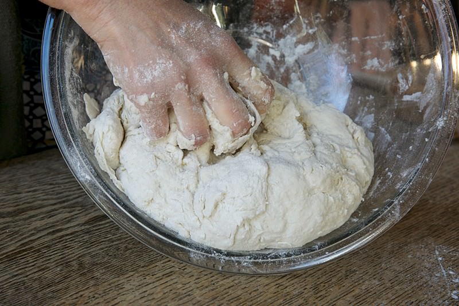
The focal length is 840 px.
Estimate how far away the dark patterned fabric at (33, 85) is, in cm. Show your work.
Edges: (32, 0), (41, 150)
Real size: about 11.4 cm
Size in the image = sqrt((41 - 32)^2 + (150 - 0)^2) = 150 px
Distance = focal length * real size / size in the image = 840 * 11.4 / 150 = 63.8 cm
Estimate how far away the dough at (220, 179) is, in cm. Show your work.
Edges: (96, 159), (373, 146)
Real size: about 17.0 cm
Size in the image = sqrt((373 - 96)^2 + (159 - 146)^2) = 277 px
Distance = focal length * real size / size in the image = 840 * 17.0 / 277 = 51.6 cm
